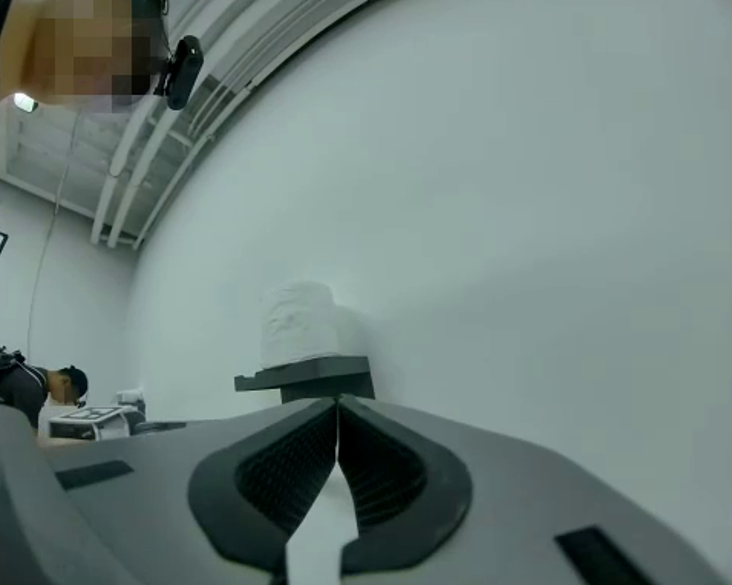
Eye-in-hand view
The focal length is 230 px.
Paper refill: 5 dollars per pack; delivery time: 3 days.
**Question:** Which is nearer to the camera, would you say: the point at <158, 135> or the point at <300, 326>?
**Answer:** the point at <300, 326>

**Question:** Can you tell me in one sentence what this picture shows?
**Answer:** A dark two-fingered gripper points toward a white, roll-like object on a dark stand against a plain pale wall, with a person in a cap leaning over in the background at left.

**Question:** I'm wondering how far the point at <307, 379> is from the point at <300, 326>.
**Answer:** approximately 6.0 centimeters

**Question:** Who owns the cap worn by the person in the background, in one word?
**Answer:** Unknown

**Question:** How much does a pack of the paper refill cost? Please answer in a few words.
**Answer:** 5 dollars per pack

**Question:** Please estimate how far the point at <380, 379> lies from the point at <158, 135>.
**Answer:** approximately 168.8 centimeters

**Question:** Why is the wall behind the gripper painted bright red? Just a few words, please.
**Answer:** It isn't red; it's pale grey-white.

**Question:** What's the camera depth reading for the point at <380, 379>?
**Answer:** approximately 29.0 centimeters

